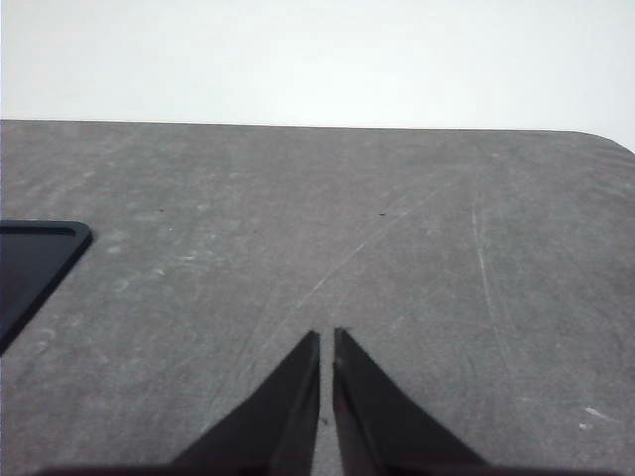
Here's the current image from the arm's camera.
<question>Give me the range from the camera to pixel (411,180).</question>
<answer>542mm</answer>
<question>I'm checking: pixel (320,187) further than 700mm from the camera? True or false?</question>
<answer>false</answer>
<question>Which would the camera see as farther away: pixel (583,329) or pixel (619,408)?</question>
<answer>pixel (583,329)</answer>
